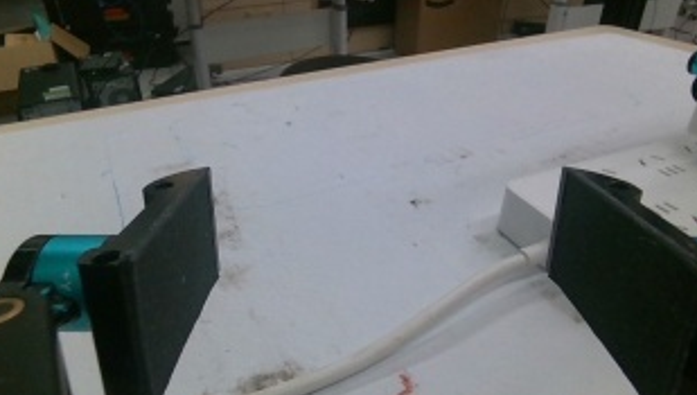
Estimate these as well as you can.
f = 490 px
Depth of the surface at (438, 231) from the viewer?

28.7 cm

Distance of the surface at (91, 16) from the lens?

239.6 cm

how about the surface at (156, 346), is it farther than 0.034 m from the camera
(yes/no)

yes

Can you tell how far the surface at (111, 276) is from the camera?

6.7 cm

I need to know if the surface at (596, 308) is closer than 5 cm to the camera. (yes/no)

no

